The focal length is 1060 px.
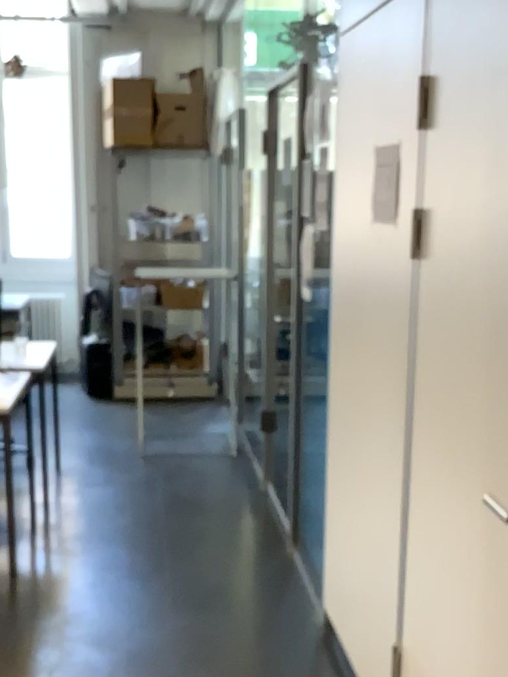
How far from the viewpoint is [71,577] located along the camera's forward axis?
4.30 meters

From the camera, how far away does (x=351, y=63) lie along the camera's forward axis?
3.38 m

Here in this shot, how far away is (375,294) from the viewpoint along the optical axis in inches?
129

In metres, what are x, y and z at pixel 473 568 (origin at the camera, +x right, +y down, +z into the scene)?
(0.45, 0.48, 2.16)

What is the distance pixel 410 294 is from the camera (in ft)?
8.56

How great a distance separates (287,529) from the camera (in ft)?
15.6

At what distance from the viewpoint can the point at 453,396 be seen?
2.33 m

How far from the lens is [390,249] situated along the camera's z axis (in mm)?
3138

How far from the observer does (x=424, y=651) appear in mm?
2507

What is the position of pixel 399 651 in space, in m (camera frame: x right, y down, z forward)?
(0.38, 0.82, 2.70)

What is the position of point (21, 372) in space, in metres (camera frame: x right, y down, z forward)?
(-1.02, 0.15, 4.67)

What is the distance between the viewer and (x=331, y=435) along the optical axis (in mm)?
3652
